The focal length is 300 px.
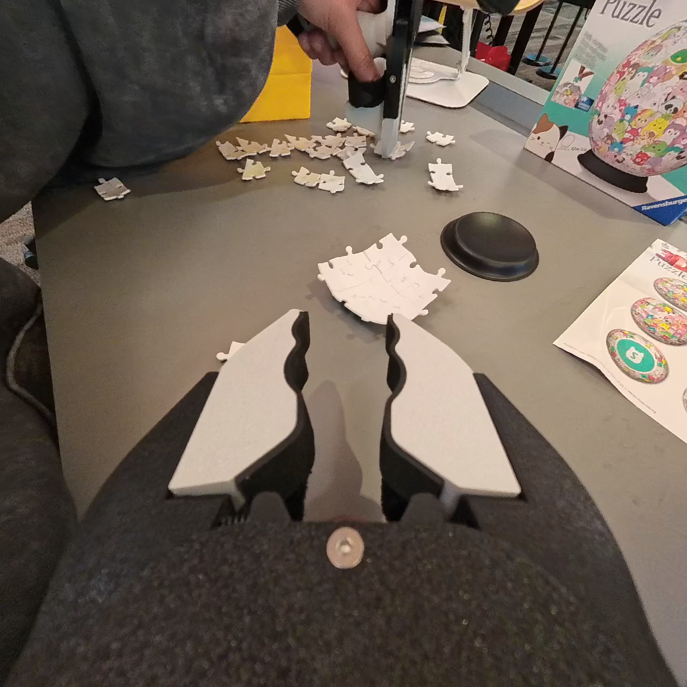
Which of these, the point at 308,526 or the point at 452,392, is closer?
the point at 308,526

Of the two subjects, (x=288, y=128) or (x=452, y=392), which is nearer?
(x=452, y=392)

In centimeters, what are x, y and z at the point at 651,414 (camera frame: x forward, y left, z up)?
(19.8, -20.6, -4.7)

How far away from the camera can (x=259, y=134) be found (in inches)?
15.05

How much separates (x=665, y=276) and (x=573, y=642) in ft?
1.205

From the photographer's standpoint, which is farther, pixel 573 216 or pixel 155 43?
pixel 573 216

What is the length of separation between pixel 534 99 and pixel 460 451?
2.196 ft

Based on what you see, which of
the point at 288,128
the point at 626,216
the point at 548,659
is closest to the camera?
the point at 548,659

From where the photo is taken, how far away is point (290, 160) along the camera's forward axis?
35.2 cm

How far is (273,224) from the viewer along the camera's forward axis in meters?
0.288

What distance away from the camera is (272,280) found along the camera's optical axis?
249 mm

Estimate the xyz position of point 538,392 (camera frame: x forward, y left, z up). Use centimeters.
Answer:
(20.4, -13.4, -3.3)

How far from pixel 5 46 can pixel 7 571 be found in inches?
10.90

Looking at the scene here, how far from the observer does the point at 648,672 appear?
0.133 ft

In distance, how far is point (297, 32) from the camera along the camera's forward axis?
0.280 m

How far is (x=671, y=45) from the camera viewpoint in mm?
258

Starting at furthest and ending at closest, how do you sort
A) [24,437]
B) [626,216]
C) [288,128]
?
1. [288,128]
2. [626,216]
3. [24,437]

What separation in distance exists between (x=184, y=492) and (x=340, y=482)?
4.79 inches

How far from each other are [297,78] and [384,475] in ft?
1.536

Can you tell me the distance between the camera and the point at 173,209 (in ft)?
0.962

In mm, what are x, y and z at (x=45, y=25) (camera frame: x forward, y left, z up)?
(188, 186, 199)

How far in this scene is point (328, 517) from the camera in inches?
6.30

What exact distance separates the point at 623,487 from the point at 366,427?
15.3 cm
